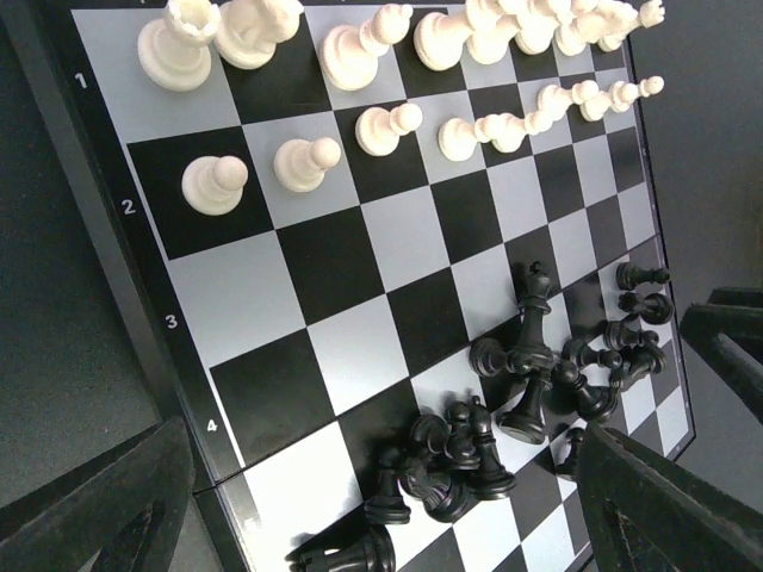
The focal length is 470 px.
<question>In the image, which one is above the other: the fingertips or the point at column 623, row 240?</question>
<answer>the point at column 623, row 240</answer>
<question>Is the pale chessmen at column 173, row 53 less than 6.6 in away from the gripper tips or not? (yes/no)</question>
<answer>yes</answer>
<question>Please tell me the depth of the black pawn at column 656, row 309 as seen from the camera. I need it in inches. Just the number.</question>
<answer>9.7</answer>
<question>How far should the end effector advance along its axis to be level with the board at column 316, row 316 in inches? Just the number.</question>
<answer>2.3</answer>
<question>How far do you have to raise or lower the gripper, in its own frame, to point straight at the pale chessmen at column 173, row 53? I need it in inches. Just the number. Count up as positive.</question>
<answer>2.9</answer>
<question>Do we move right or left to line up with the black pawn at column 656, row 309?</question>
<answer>right</answer>
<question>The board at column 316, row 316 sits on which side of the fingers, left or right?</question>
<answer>left</answer>
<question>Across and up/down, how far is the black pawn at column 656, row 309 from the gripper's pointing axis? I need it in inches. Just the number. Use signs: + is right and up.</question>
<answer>5.6, -1.7</answer>
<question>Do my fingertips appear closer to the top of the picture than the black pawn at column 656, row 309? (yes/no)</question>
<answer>no</answer>
